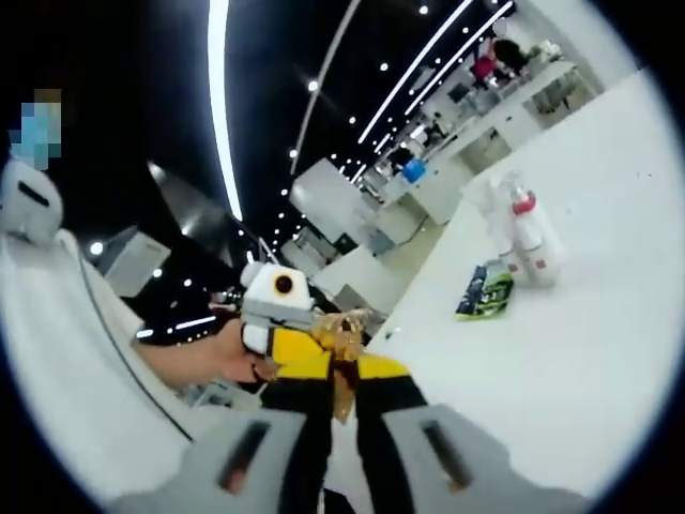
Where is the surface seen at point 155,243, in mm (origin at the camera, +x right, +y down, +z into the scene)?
(-2214, -120, 1958)

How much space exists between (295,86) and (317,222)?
3111 mm

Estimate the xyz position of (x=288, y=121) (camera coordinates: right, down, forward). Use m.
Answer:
(-0.849, -2.048, 2.966)

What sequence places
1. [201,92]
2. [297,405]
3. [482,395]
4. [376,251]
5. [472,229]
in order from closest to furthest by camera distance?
1. [297,405]
2. [482,395]
3. [472,229]
4. [201,92]
5. [376,251]

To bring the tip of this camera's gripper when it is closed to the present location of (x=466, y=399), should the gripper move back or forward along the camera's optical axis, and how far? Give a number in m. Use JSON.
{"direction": "forward", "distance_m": 0.087}

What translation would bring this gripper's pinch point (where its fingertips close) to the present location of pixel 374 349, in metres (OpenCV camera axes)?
(0.066, 0.187, 0.398)

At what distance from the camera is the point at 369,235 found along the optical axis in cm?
461.2

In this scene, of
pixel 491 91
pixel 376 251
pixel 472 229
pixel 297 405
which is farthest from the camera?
pixel 376 251

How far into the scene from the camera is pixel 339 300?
211.1cm

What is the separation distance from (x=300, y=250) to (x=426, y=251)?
3.33 m

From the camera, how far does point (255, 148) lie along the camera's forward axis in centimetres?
296.8

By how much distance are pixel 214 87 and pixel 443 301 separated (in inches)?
81.66

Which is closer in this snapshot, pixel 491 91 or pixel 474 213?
pixel 474 213

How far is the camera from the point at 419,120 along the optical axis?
4.59 metres

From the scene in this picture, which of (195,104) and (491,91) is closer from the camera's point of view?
(195,104)

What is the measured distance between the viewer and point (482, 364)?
0.24 meters

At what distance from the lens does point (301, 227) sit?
537.5cm

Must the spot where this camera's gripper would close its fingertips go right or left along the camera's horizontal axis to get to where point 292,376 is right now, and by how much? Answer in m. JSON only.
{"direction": "left", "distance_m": 0.033}

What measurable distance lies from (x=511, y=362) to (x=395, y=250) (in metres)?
3.83

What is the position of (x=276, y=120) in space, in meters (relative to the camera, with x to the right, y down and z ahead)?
(-0.975, -1.952, 2.762)

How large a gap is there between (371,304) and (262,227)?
410.2cm

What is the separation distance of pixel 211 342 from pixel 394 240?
3.75 meters

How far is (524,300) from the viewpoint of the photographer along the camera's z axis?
0.25 metres

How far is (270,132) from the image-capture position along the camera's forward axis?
289.8cm

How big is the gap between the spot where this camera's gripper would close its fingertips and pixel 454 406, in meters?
0.22

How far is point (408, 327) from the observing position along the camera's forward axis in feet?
1.61

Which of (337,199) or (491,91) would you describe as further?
(337,199)
